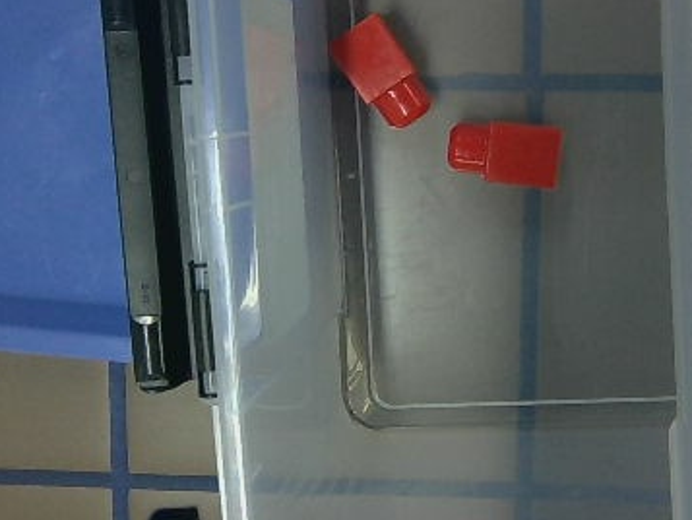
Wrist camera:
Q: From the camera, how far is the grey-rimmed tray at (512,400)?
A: 20.1 in
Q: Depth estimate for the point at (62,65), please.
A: 19.9 in
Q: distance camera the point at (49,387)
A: 21.4 in
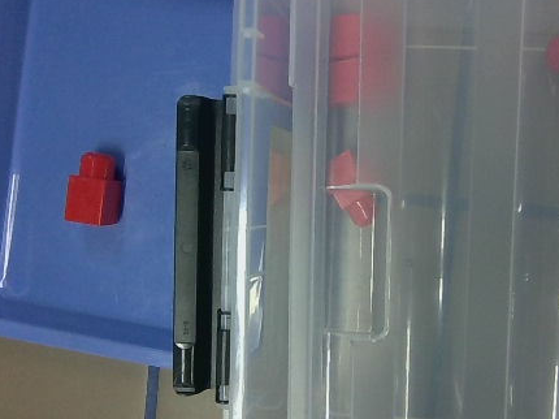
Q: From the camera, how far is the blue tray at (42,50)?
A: 20.7 in
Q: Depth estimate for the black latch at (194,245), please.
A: 14.0 in
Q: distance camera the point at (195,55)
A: 19.9 in
